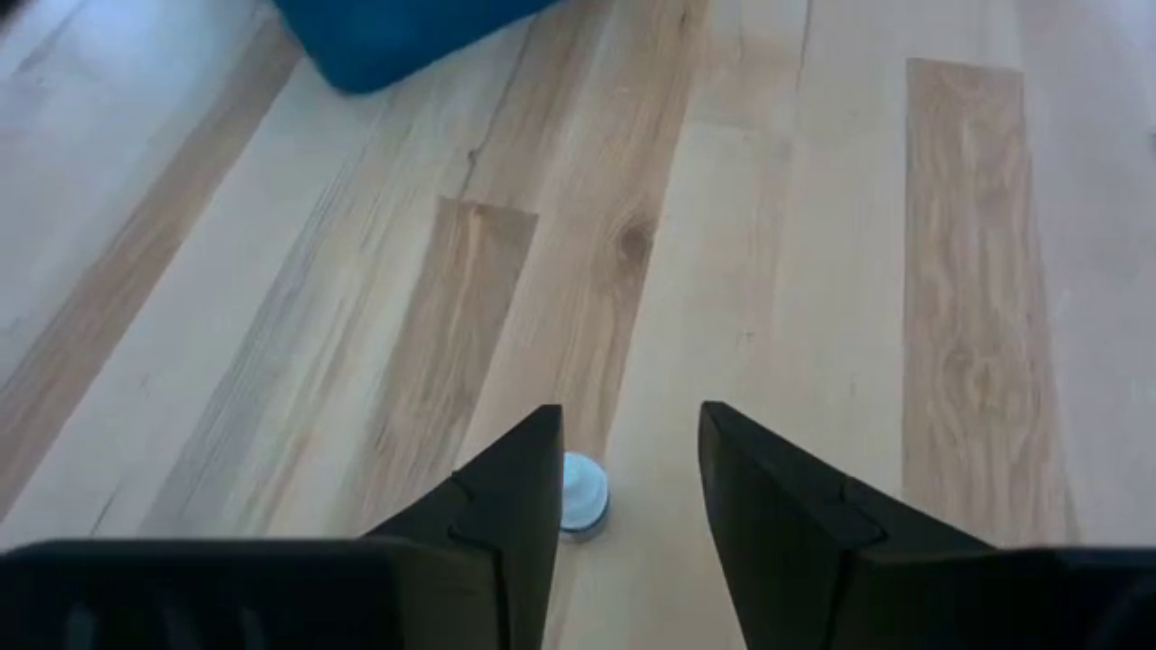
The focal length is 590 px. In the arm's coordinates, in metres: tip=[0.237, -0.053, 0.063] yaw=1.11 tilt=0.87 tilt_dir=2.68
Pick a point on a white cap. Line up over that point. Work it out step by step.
White cap: at (584, 477)
Going straight down, the gripper lands at: (615, 518)
Gap right in the image ≈ -0.009 m
Gap up in the image ≈ 0.003 m
Image right, in the arm's axes = (cos(yaw), sin(yaw)) = (cos(1.11), sin(1.11)) = (0.445, 0.896)
Image up, in the arm's axes = (-sin(yaw), cos(yaw)) = (-0.896, 0.445)
Move = gap right * image right + gap up * image up = -0.009 * (0.445, 0.896) + 0.003 * (-0.896, 0.445) = (-0.007, -0.007) m
Goal = tip + move = (0.237, -0.053) + (-0.007, -0.007) = (0.230, -0.060) m
Length of the move = sqrt((-0.007)^2 + (-0.007)^2) = 0.010 m
Lined up before the move (within 0.02 m)? 0.010 < 0.02, so yes
